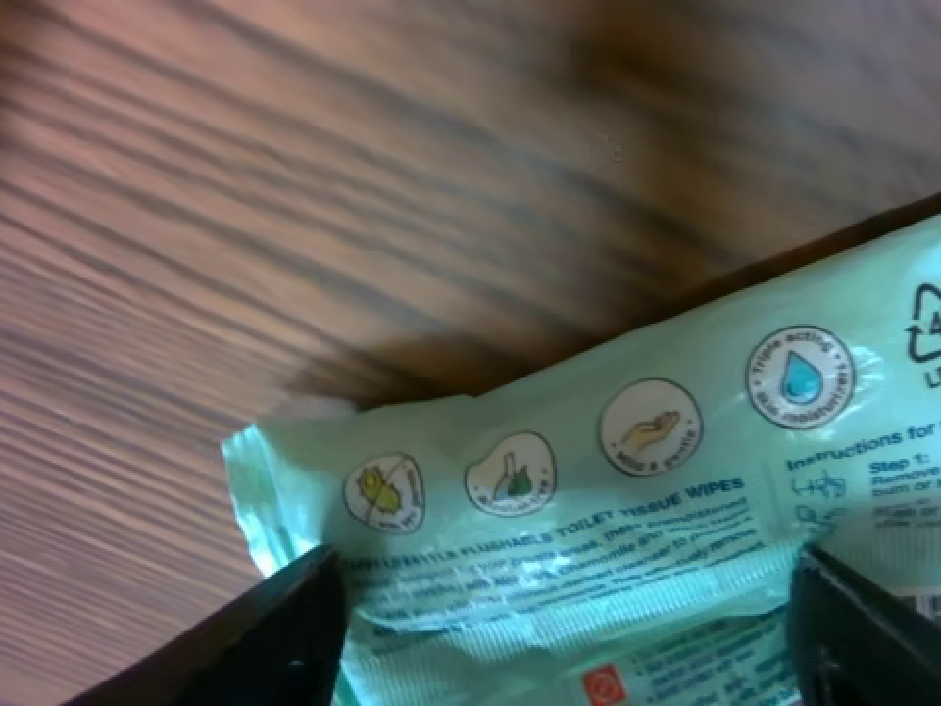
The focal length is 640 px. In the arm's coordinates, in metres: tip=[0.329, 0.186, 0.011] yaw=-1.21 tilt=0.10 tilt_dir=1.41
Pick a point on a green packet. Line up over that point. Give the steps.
Green packet: at (567, 518)
Where the gripper would land: (563, 583)
Gap right in the picture: about 0.000 m
Gap up in the picture: about 0.012 m
Picture right, in the arm's axes = (cos(yaw), sin(yaw)) = (cos(-1.21), sin(-1.21)) = (0.353, -0.936)
Picture up, in the arm's axes = (-sin(yaw), cos(yaw)) = (0.936, 0.353)
Move = gap right * picture right + gap up * picture up = 0.000 * (0.353, -0.936) + 0.012 * (0.936, 0.353) = (0.011, 0.004) m
New position = tip + move = (0.329, 0.186) + (0.011, 0.004) = (0.340, 0.190) m
Distance to move = sqrt(0.011^2 + 0.004^2) = 0.012 m
Lined up to begin with (within 0.02 m)? 0.012 < 0.02, so yes
